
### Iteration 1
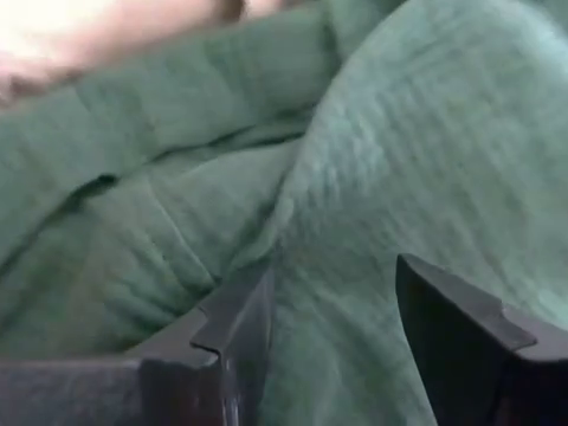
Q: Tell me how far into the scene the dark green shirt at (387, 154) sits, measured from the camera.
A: Close to 10.9 cm.
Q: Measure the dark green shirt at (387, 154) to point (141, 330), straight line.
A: It's about 8.0 cm.
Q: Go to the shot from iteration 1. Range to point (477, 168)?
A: Its depth is about 11.0 cm.

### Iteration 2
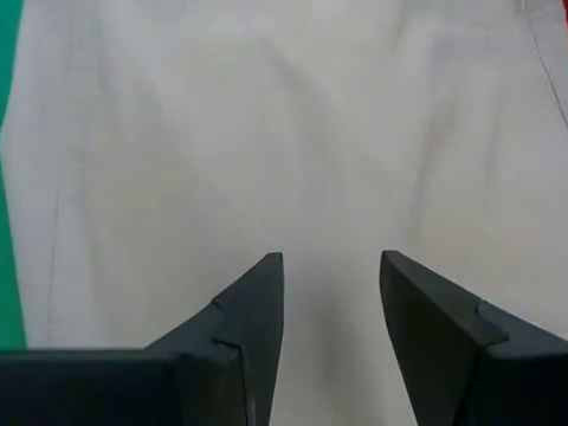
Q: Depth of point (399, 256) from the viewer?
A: 10.2 cm.
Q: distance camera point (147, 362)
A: 3.5 cm from the camera.

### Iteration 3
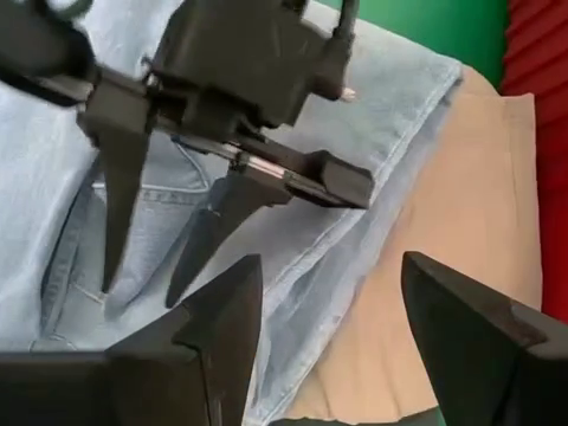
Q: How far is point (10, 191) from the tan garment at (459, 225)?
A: Around 36.5 cm, point to point.
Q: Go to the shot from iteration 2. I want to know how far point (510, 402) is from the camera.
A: It's 5.1 cm away.
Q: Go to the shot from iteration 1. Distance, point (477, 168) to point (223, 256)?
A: Approximately 7.7 cm.
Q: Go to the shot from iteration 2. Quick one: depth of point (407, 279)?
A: 8.4 cm from the camera.
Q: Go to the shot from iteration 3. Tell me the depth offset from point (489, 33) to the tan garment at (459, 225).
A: -14.5 cm.
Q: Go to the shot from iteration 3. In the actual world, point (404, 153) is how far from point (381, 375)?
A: It's about 16.1 cm.
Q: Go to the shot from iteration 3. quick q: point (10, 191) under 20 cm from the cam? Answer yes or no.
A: No.
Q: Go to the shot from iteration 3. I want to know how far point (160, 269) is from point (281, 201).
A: Roughly 14.8 cm.
